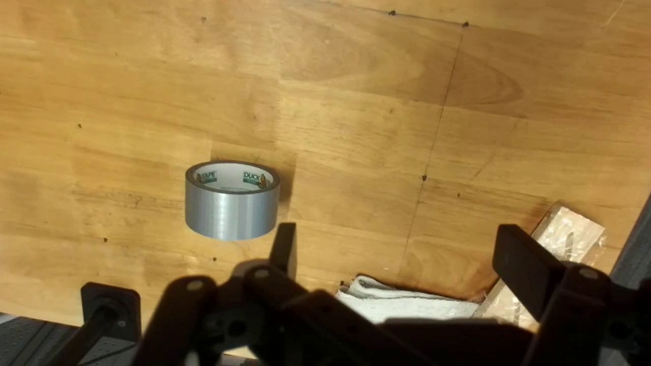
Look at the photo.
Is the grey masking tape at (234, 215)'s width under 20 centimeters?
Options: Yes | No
Yes
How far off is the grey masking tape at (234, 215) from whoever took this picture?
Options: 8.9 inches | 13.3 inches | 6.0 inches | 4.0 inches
13.3 inches
